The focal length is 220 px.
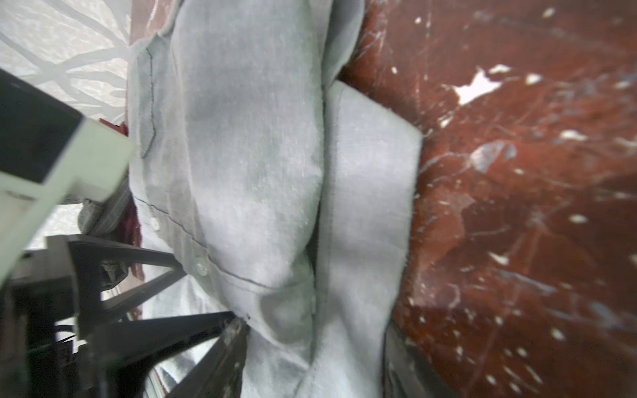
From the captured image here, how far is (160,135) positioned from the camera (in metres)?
0.18

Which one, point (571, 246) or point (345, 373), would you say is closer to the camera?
point (571, 246)

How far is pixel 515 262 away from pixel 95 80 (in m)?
0.83

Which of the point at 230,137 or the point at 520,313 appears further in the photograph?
the point at 230,137

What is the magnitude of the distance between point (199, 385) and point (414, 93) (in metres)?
0.12

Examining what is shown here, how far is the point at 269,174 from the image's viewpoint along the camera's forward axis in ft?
0.30

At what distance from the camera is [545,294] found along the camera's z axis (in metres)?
0.07

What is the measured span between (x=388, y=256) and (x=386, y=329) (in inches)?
1.04

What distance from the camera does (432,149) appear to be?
0.09 metres

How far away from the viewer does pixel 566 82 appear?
6.4cm

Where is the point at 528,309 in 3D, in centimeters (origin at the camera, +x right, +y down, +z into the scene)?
(6.6, 3.1, 6.8)

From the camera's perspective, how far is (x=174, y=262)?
18.8 cm

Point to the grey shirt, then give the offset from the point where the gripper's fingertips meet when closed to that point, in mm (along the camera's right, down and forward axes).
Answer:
[258,172], offset (-21, -61, 0)

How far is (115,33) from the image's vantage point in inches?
22.50

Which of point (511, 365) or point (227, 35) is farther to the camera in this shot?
point (227, 35)

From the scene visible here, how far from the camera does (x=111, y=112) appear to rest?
0.59 m

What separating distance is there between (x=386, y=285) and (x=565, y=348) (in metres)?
0.05

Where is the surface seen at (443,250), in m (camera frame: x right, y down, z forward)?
(0.049, 0.017, 0.083)
